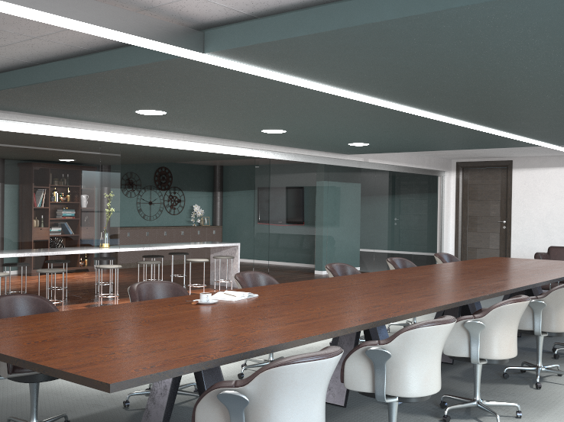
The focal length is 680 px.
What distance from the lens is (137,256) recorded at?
1377 cm

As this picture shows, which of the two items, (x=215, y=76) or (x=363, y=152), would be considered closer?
(x=215, y=76)

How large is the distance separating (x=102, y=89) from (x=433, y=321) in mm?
2711

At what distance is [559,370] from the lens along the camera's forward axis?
4.96 metres

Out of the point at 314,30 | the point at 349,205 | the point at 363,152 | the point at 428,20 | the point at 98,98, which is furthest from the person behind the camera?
the point at 349,205

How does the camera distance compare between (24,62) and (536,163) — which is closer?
(24,62)

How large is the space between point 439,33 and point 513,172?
30.7 feet

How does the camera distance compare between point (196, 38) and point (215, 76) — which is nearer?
point (196, 38)

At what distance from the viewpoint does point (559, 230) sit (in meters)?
11.2

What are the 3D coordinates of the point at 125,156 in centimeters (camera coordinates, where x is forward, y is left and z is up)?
(1077, 248, 86)

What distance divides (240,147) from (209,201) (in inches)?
315

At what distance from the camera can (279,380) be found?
230 cm

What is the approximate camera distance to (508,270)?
20.8 ft

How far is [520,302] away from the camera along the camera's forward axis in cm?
389

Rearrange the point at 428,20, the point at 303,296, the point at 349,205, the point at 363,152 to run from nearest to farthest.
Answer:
the point at 428,20 → the point at 303,296 → the point at 363,152 → the point at 349,205

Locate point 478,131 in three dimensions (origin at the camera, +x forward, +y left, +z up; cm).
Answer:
(657, -191, 77)

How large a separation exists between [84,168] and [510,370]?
415cm

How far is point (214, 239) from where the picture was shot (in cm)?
1548

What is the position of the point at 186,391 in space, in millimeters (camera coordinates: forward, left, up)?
(4259, 598, -1139)

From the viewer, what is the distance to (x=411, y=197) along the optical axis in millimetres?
11408

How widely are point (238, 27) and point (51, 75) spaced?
5.17ft

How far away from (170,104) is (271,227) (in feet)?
11.8

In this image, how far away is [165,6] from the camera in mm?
3154
